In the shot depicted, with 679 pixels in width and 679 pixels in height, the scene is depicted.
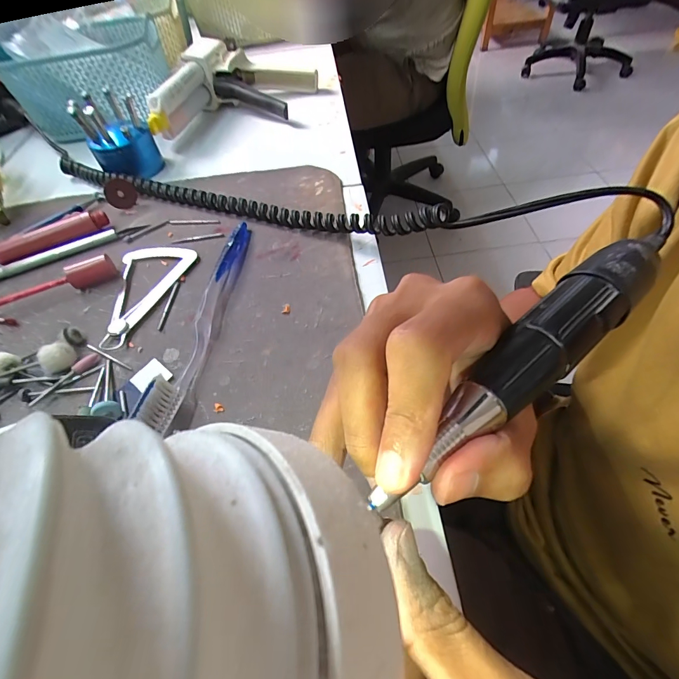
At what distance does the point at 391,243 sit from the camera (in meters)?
1.301

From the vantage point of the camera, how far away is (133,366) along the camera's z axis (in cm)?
23.4

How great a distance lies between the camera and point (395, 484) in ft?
0.365

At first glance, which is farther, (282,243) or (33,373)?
(282,243)

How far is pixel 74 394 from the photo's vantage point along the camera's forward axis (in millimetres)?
224

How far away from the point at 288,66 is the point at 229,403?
2.033 ft

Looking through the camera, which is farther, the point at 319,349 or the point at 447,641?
the point at 319,349

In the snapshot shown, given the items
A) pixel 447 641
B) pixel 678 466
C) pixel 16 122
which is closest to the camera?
pixel 447 641

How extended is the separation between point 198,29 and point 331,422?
0.704m

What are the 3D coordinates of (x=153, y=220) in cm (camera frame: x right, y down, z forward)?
(-16.4, -10.5, 32.9)

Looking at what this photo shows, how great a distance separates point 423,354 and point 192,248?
9.74 inches

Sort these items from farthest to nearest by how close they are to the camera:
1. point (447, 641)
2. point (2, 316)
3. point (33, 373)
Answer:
point (2, 316)
point (33, 373)
point (447, 641)

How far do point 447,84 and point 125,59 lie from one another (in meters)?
0.928

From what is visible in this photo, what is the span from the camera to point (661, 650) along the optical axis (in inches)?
9.13

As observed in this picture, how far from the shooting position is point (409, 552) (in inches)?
4.30

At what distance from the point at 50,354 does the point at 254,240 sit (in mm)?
156

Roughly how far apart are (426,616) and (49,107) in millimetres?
554

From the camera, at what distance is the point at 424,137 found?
1157 mm

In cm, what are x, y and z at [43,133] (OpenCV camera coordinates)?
(-34.1, -23.7, 43.2)

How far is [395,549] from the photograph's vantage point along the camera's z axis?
108 millimetres

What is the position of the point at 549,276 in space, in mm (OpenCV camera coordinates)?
(195, -58, 347)

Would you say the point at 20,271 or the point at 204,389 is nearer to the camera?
the point at 204,389

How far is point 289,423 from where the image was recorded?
20.4cm
